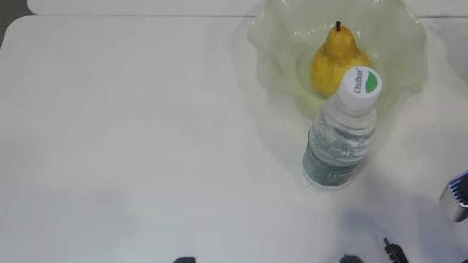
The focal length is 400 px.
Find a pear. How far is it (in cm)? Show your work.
Position in the image: (333, 62)
Edges: (310, 75), (355, 42)
Span in pixels = sqrt((355 - 310)**2 + (75 - 42)**2) = 56 px
Real span ~ 6.6 cm
Depth = focal length * real span / span in pixels = 400 * 6.6 / 56 = 47.1 cm
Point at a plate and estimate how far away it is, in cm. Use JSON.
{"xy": [276, 40], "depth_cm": 52.2}
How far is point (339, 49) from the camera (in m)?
0.451
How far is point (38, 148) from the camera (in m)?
0.486
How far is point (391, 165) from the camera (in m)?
0.480
